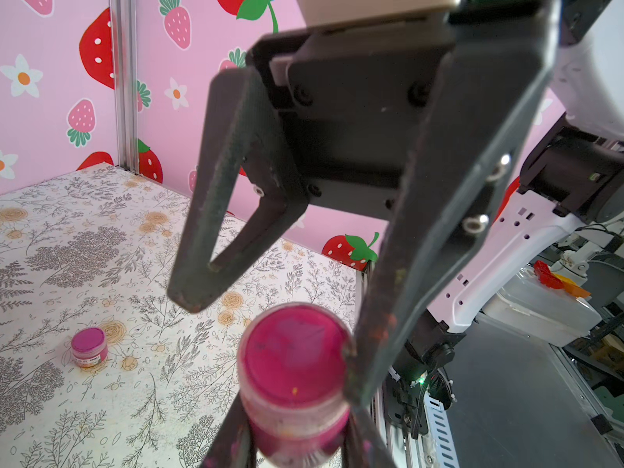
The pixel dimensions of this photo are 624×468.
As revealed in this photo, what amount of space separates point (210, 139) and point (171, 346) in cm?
36.9

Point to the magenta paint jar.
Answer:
[294,365]

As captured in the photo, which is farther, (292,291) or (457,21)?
(292,291)

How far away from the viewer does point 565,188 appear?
11.28 inches

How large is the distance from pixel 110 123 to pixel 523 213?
32.52 inches

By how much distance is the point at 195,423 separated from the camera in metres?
0.30

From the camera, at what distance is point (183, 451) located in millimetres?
280

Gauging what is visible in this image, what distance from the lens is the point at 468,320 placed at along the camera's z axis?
1.199ft

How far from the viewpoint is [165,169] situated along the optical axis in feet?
2.33

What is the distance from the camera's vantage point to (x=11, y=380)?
0.28 meters

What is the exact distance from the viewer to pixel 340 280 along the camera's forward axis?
2.002ft

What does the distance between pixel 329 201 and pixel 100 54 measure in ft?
2.31

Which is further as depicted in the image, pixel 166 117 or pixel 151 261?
pixel 166 117

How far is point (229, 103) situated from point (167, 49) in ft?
2.17

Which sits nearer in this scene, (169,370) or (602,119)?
(602,119)

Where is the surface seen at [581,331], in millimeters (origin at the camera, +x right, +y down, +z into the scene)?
(688, 233, 670)

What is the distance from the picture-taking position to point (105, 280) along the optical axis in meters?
0.41

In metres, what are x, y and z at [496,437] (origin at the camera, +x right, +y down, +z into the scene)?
(0.306, 0.315, 0.427)
